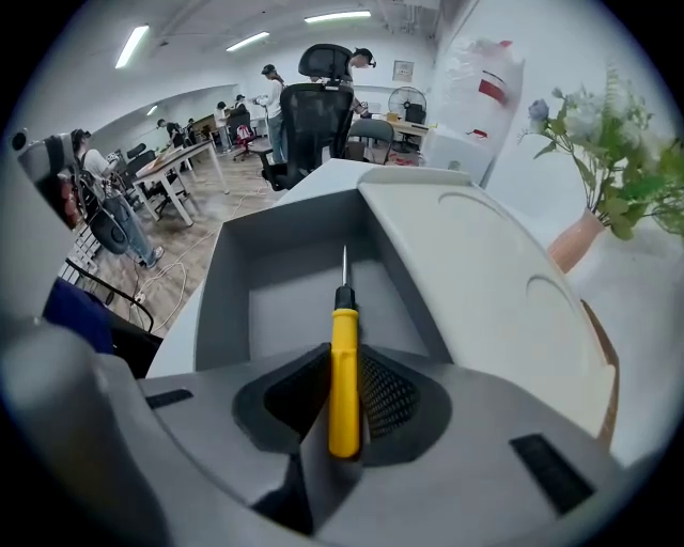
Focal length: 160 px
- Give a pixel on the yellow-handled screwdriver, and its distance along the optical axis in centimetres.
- x=343, y=374, 10 centimeters
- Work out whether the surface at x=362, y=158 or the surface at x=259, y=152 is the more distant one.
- The surface at x=362, y=158, I'd say.
